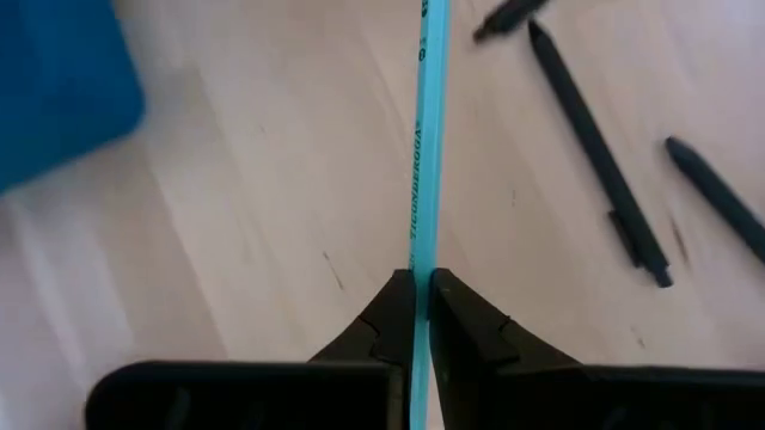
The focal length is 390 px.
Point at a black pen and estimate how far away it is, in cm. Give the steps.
Location: (628, 219)
Edge pixels: (530, 30), (663, 286)
Span in pixels = √((663 - 530)² + (286 - 30)²) = 288 px
Physical span ≈ 14.2 cm
Depth = focal length · physical span / span in pixels = 390 · 14.2 / 288 = 19.2 cm
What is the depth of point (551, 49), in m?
0.19
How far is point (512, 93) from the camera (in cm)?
19.7
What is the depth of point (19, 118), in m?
0.17
